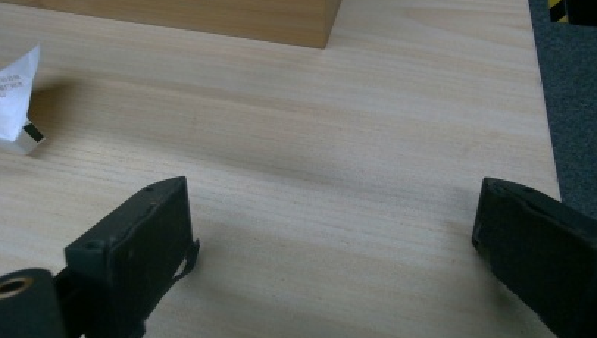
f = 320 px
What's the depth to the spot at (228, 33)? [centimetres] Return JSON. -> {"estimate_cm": 15.1}
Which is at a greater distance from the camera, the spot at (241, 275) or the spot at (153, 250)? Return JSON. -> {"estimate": "spot at (241, 275)"}
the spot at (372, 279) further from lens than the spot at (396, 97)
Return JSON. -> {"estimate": false}
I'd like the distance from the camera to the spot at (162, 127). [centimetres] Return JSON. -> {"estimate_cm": 12.8}
